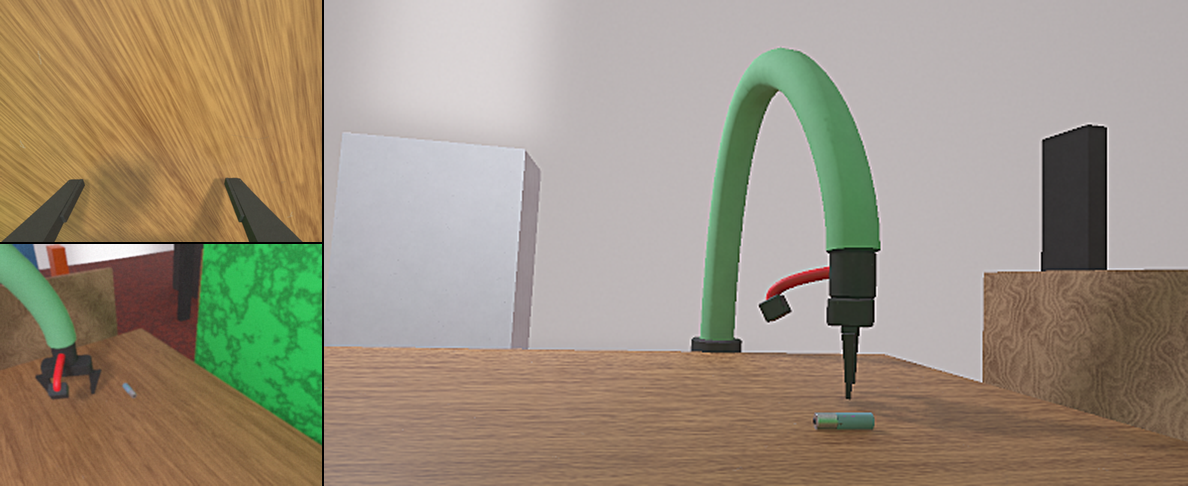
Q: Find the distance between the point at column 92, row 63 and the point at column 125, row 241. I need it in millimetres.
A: 154 mm
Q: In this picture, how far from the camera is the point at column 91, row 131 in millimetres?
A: 96 mm
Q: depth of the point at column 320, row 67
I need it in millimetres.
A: 78 mm
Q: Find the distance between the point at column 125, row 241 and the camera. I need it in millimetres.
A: 154 mm
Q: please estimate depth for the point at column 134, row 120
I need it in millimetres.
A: 93 mm
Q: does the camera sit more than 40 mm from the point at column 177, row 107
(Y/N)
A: Y
